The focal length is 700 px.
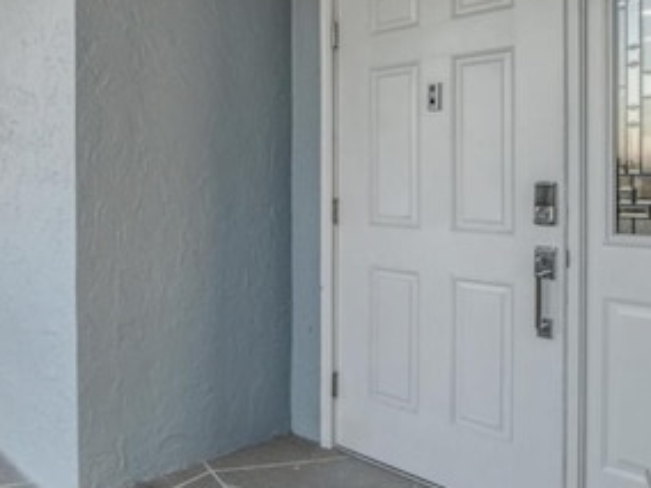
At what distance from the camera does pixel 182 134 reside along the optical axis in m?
2.65

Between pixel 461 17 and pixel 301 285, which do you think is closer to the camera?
pixel 461 17

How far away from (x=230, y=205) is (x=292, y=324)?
643 millimetres

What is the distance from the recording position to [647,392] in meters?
2.38

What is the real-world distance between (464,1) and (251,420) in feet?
6.19

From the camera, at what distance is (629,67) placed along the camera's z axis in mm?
2307

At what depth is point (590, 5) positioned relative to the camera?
7.62 feet

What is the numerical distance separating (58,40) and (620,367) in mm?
2136

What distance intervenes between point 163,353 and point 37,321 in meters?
0.51

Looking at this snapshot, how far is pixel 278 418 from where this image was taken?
3.21 meters

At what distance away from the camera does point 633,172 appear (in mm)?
2346

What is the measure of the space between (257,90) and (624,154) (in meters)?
1.36

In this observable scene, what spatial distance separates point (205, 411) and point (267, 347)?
394mm

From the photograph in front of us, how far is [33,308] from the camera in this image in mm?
2655

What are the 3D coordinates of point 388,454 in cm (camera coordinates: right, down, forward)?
(22, 81, 298)

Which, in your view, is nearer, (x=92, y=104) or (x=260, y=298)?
(x=92, y=104)

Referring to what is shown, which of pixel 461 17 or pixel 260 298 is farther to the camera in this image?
pixel 260 298

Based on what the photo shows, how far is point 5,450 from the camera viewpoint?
294 centimetres

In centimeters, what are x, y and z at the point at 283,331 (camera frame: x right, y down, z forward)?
(-21, 37, 317)

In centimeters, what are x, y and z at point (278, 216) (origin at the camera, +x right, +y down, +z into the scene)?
(-22, -13, 309)

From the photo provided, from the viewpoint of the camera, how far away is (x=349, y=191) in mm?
2953
